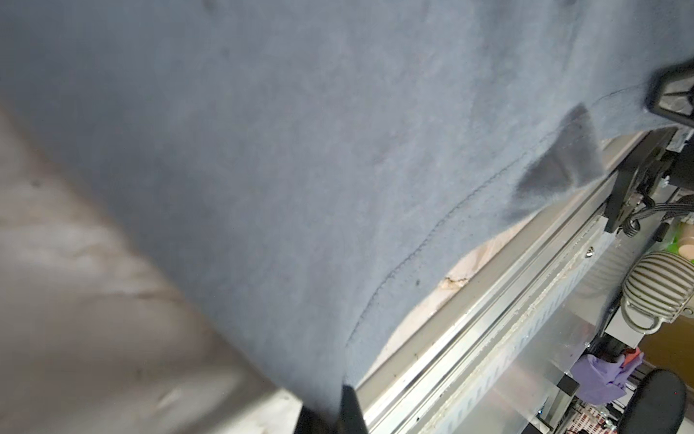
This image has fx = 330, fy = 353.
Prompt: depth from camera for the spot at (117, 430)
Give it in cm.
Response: It's about 6.7 cm away.

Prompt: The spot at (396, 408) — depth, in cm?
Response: 15.8 cm, roughly.

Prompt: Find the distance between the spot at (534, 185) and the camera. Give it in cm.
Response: Close to 11.4 cm.

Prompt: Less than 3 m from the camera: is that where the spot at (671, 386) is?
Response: yep

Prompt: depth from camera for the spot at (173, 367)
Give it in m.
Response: 0.070 m from the camera.

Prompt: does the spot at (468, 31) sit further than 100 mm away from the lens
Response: nope

